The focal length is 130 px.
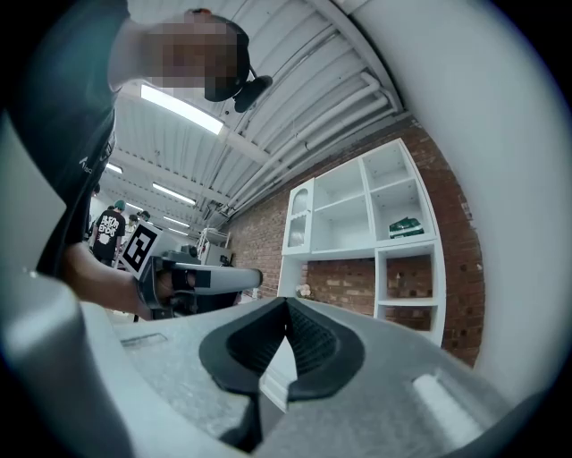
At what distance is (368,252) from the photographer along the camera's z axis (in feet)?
2.310

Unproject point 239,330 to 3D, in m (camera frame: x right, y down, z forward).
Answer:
(-0.024, 0.053, 0.057)

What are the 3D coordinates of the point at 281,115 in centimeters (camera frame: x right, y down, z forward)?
(-7.7, -149.4, 150.8)

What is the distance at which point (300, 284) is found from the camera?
1.175 meters

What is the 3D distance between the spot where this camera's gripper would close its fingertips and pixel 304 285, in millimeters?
1109

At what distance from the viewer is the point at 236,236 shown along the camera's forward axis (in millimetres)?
3177

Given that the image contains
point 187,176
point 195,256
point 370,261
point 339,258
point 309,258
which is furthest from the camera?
point 187,176

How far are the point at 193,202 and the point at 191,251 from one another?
13.372ft

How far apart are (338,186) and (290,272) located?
86.8 centimetres

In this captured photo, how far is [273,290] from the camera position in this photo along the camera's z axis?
1.544 metres

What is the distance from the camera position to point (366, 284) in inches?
32.23

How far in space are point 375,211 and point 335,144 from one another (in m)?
1.211

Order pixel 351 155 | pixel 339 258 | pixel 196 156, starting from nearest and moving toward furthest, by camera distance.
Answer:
1. pixel 339 258
2. pixel 351 155
3. pixel 196 156

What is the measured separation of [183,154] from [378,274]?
11.546 feet

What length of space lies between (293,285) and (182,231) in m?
6.124

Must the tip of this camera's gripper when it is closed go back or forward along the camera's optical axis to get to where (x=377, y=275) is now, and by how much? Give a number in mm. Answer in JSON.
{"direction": "forward", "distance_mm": 435}

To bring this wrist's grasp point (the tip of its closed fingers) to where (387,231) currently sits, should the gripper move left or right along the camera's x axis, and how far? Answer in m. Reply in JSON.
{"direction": "right", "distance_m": 0.670}

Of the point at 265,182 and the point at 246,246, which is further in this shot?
the point at 246,246

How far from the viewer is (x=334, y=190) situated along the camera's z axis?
47.22 inches

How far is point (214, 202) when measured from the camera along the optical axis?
3739 mm

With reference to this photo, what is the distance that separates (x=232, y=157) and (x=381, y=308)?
2847 millimetres

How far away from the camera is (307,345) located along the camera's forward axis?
0.073 m

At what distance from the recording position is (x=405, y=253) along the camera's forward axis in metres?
0.566

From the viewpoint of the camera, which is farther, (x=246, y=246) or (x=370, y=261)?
(x=246, y=246)

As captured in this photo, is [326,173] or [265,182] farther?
[265,182]

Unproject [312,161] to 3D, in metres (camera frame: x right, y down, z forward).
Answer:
(0.362, -0.935, 1.789)

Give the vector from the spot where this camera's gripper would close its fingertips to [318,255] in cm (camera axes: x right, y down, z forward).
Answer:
(23.4, 14.8, 83.1)
